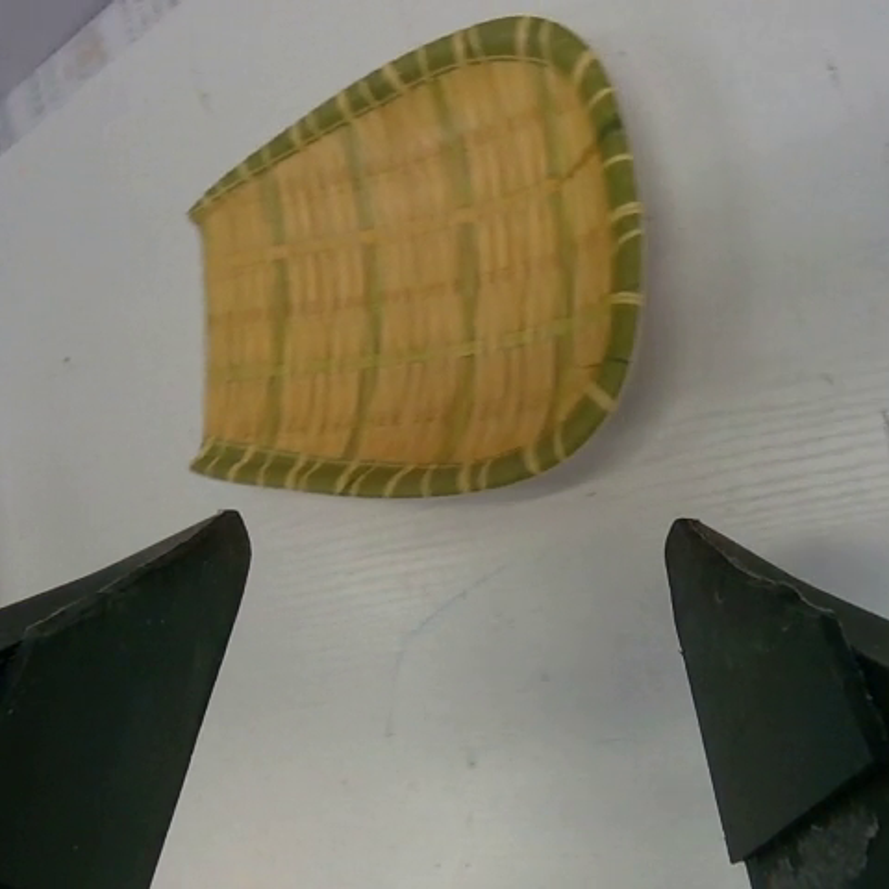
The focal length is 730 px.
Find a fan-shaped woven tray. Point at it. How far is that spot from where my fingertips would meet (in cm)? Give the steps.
Where the fingertips would meet: at (454, 536), depth: about 14.9 cm
Fan-shaped woven tray: at (421, 278), depth: about 29.1 cm
Ahead = object depth - fingertip depth = 29.1 - 14.9 = 14.2 cm
Right of the fingertips: about -2.0 cm
Down from the fingertips: about -8.8 cm
Total distance = sqrt(ahead^2 + right^2 + down^2) = sqrt(14.2^2 + (-2.0)^2 + (-8.8)^2) = 16.8 cm
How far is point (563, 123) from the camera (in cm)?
24.6
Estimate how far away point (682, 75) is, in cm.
25.2
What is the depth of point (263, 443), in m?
0.303
